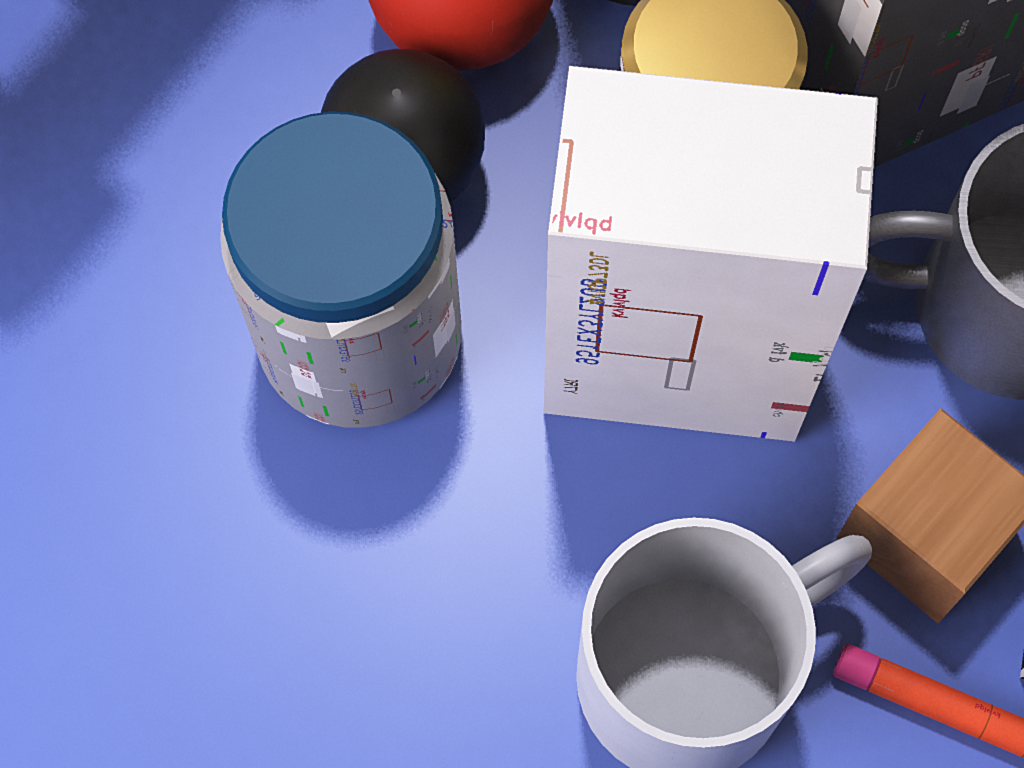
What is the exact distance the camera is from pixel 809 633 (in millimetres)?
645

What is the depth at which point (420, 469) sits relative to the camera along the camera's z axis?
29.47 inches

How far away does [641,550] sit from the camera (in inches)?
26.39

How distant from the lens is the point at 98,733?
714mm

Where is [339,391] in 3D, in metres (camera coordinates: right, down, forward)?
(-0.064, 0.003, 0.710)

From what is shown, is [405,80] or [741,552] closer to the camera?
[741,552]

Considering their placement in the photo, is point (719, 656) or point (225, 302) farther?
point (225, 302)

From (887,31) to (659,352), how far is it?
139mm

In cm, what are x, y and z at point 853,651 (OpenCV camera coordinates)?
(12.7, 9.9, 71.0)

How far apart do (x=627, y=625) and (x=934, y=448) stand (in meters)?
0.132

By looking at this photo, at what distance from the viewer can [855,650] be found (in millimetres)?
710

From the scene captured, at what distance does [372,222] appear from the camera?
653mm

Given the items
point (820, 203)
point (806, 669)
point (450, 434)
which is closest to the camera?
point (820, 203)

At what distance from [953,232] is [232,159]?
0.297 m

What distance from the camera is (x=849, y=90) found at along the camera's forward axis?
0.712 m

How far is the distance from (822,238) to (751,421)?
0.502 feet

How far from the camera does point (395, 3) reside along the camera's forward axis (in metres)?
0.759
